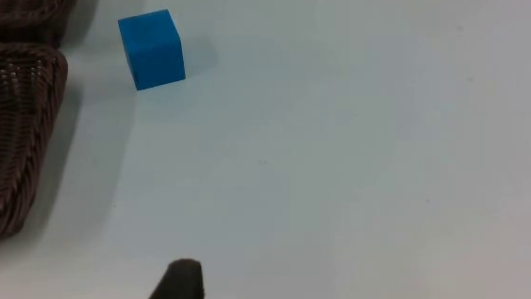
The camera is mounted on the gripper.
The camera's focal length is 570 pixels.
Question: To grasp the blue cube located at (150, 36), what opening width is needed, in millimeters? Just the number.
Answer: 50

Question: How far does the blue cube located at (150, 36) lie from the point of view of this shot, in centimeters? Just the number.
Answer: 52.2

